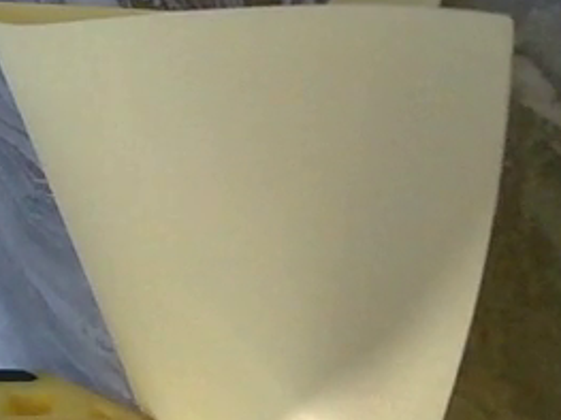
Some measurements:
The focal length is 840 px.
1. Looking at this photo, would you say point (62, 414) is nearer to the camera than point (169, 318)? Return a boolean.
False
2. Looking at this photo, would you say point (13, 308) is nearer to the camera than point (62, 94)? Return a boolean.
False
3. Looking at this photo, would you say point (111, 210) is nearer to the camera than point (476, 322)? Return a boolean.
False
4. From the camera, how far is point (378, 248) (cm)? Round it. Digits only.
9
